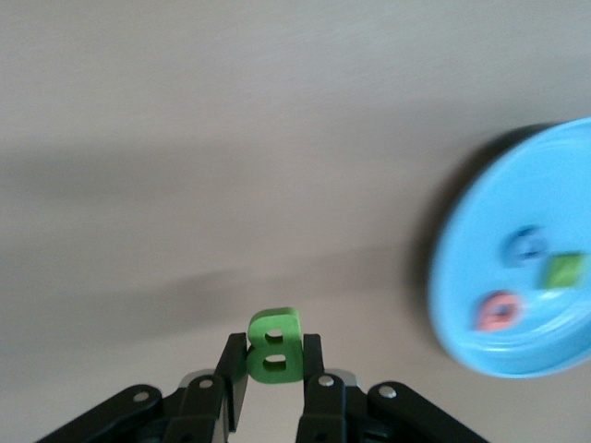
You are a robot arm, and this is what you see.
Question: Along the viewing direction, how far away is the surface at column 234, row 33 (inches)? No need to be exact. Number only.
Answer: 7

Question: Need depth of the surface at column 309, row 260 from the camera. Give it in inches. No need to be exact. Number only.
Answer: 9

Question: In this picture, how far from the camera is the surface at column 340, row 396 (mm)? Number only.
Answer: 109

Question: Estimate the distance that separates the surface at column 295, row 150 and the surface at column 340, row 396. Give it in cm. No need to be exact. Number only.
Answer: 14

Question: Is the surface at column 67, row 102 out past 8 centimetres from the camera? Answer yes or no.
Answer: yes

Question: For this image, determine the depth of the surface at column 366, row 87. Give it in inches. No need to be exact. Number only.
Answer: 8

